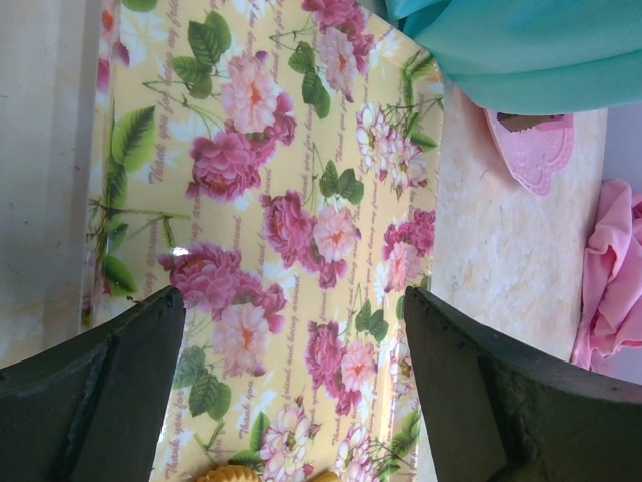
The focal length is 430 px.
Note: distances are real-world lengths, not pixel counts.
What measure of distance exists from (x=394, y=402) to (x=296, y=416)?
93 millimetres

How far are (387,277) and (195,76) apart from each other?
0.535ft

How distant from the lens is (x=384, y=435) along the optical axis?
282 mm

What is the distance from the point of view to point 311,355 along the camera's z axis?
0.732 feet

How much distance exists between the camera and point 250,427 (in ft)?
0.65

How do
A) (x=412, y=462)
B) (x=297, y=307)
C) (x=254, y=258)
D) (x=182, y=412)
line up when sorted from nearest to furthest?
(x=182, y=412) → (x=254, y=258) → (x=297, y=307) → (x=412, y=462)

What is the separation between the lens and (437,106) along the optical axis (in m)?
0.28

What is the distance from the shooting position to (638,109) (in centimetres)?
71.5

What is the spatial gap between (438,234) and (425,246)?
0.04 metres

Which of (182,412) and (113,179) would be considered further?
(182,412)

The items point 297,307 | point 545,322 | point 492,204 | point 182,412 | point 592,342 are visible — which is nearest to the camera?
point 182,412

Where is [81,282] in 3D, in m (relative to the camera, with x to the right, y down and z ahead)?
(-0.082, 0.014, 0.143)

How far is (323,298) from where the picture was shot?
22.7 cm

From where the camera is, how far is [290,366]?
0.699 ft

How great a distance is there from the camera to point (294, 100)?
0.20 m

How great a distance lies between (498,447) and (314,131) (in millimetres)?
167

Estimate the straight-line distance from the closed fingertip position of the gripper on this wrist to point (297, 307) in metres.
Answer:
0.07

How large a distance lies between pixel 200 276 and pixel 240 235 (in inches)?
1.01

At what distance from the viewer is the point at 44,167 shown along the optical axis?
0.437 ft

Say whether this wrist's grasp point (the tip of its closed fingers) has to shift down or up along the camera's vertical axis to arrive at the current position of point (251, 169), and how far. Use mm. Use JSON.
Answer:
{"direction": "up", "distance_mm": 51}

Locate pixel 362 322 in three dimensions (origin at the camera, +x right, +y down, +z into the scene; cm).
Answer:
(2.4, 4.7, 25.4)

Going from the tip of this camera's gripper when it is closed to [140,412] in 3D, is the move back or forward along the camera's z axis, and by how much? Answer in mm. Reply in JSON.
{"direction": "back", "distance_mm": 44}

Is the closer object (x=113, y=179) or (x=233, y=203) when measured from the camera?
(x=113, y=179)

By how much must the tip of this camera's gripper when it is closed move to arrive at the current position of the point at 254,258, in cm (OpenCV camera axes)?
(-2.0, -1.1, 4.4)

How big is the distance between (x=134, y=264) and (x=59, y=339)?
35 mm

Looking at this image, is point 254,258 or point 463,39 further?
point 463,39

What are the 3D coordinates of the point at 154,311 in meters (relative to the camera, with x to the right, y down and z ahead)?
(-0.046, 0.020, 0.117)
